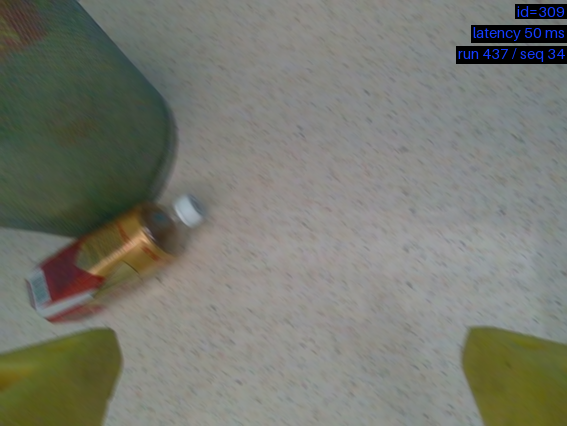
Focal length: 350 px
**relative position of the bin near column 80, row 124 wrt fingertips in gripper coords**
16.2 centimeters to the left, 1.8 centimeters up, 20.3 centimeters forward

